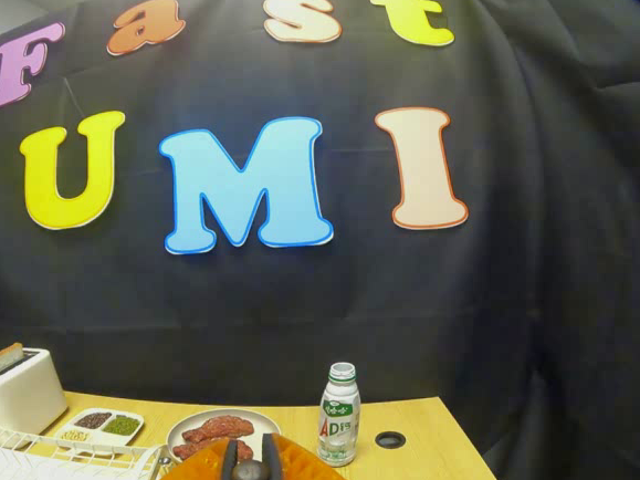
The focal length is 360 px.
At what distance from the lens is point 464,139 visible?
2.416 feet

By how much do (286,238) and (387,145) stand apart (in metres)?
0.308

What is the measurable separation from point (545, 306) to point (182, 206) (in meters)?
0.844

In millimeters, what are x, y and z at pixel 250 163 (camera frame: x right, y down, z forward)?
(-136, -184, 721)

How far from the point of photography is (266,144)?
0.724 m

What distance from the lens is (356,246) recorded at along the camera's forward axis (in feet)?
2.360

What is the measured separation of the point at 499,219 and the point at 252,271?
547 millimetres

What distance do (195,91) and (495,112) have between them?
688 millimetres

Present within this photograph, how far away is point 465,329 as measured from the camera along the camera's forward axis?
2.358 ft

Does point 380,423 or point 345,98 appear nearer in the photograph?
point 380,423

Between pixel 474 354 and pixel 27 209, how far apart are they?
112.7cm

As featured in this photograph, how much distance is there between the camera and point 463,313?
2.362 feet

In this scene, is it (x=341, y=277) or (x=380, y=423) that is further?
(x=341, y=277)

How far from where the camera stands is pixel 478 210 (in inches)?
28.71

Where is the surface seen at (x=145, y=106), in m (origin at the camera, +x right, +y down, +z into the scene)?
(-0.378, -0.372, 0.718)

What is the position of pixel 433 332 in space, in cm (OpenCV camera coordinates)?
(24.6, 21.1, 71.6)

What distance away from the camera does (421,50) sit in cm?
74.9

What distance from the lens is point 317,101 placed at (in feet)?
2.406

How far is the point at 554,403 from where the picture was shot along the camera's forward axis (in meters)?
0.622

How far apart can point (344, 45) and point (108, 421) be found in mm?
1061

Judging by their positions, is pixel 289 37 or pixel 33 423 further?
pixel 289 37
